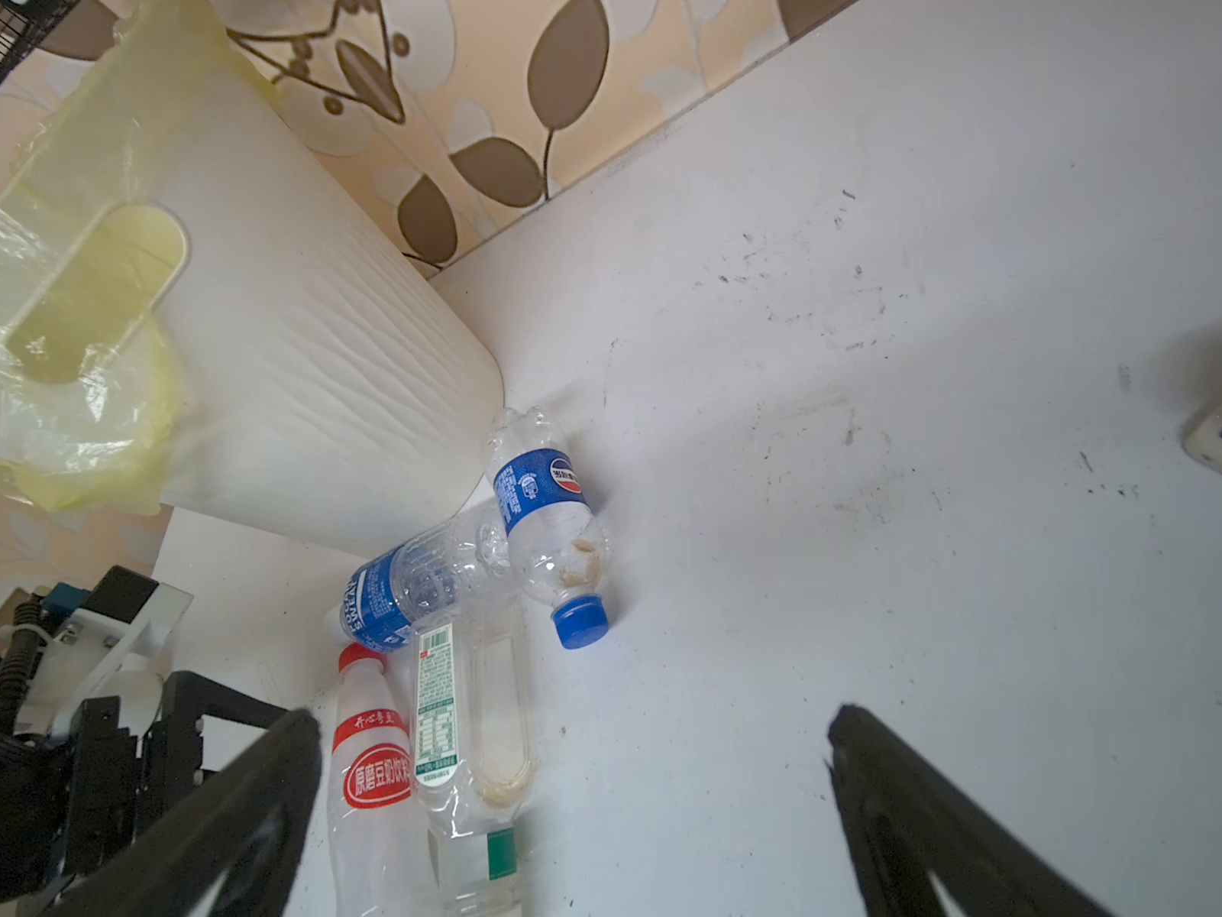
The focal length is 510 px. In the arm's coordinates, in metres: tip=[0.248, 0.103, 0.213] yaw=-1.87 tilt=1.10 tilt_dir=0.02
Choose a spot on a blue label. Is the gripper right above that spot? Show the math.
Blue label: pixel (536, 482)
Going straight down, the gripper lands at: (797, 773)
Error right in the picture ≈ -0.116 m
Error up in the picture ≈ 0.148 m
Picture right, in the arm's axes = (cos(yaw), sin(yaw)) = (cos(-1.87), sin(-1.87)) = (-0.295, -0.956)
Picture up, in the arm's axes = (-sin(yaw), cos(yaw)) = (0.956, -0.295)
Move = error right * picture right + error up * picture up = -0.116 * (-0.295, -0.956) + 0.148 * (0.956, -0.295) = (0.176, 0.067) m
Target = tip + move = (0.248, 0.103) + (0.176, 0.067) = (0.424, 0.170) m
Distance to move = sqrt(0.176^2 + 0.067^2) = 0.188 m
Lined up (within 0.02 m)? 0.188 >= 0.02, so no
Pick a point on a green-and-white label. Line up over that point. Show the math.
Green-and-white label: pixel (434, 666)
Going straight down, the gripper lands at: (797, 773)
Error right in the picture ≈ -0.184 m
Error up in the picture ≈ 0.050 m
Picture right, in the arm's axes = (cos(yaw), sin(yaw)) = (cos(-1.87), sin(-1.87)) = (-0.295, -0.956)
Picture up, in the arm's axes = (-sin(yaw), cos(yaw)) = (0.956, -0.295)
Move = error right * picture right + error up * picture up = -0.184 * (-0.295, -0.956) + 0.050 * (0.956, -0.295) = (0.102, 0.161) m
Target = tip + move = (0.248, 0.103) + (0.102, 0.161) = (0.350, 0.264) m
Distance to move = sqrt(0.102^2 + 0.161^2) = 0.191 m
Lined up already (within 0.02 m)? 0.191 >= 0.02, so no
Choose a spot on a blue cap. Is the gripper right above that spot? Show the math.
Blue cap: pixel (582, 622)
Going straight down, the gripper lands at: (797, 773)
Error right in the picture ≈ -0.095 m
Error up in the picture ≈ 0.069 m
Picture right, in the arm's axes = (cos(yaw), sin(yaw)) = (cos(-1.87), sin(-1.87)) = (-0.295, -0.956)
Picture up, in the arm's axes = (-sin(yaw), cos(yaw)) = (0.956, -0.295)
Move = error right * picture right + error up * picture up = -0.095 * (-0.295, -0.956) + 0.069 * (0.956, -0.295) = (0.094, 0.070) m
Target = tip + move = (0.248, 0.103) + (0.094, 0.070) = (0.342, 0.173) m
Distance to move = sqrt(0.094^2 + 0.070^2) = 0.117 m
Lined up (within 0.02 m)? 0.117 >= 0.02, so no
